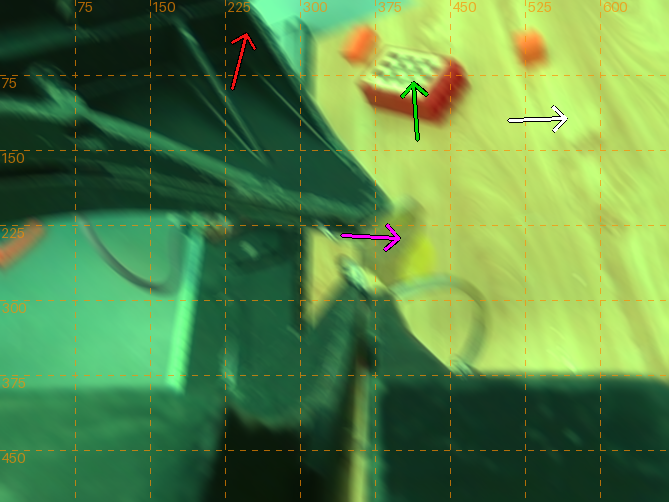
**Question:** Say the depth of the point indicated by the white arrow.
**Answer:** Around 48.7 centimeters.

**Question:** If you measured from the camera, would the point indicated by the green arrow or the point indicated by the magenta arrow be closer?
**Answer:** The nearer one is the point indicated by the magenta arrow.

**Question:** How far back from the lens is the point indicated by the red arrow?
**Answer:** Approximately 16.9 centimeters.

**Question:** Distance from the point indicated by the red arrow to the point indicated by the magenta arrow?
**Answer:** Roughly 7.9 centimeters in a straight line.

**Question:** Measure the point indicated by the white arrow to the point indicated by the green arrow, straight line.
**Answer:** Roughly 16.1 centimeters in a straight line.

